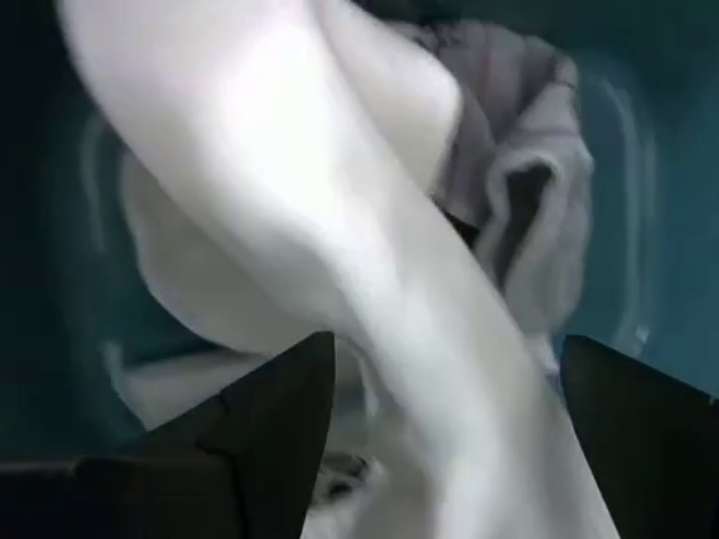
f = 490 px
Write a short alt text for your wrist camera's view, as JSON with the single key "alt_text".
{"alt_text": "Pale fabric stretching up between two dark gripper fingers, with more crumpled fabric in a teal container below"}
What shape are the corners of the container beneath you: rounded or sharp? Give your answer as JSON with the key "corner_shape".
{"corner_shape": "rounded"}
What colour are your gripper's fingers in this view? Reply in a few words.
Black or very dark
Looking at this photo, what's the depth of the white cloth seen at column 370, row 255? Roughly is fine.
The camera sees the white cloth seen at column 370, row 255 at a depth of 100 mm.
